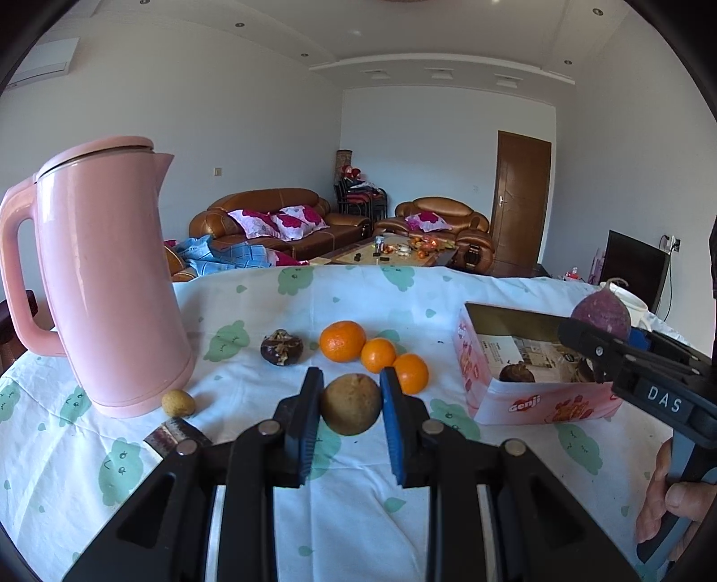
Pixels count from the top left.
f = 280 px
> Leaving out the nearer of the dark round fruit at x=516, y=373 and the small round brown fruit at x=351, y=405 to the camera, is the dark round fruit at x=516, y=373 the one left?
yes
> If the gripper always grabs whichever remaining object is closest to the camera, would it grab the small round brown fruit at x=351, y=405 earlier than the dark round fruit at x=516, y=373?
yes
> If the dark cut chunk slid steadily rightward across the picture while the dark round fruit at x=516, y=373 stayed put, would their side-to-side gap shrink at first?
yes
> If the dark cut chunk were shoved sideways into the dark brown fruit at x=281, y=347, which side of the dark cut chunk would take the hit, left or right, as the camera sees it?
right
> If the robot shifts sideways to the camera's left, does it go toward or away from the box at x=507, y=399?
away from
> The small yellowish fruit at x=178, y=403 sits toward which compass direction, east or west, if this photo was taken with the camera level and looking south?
east
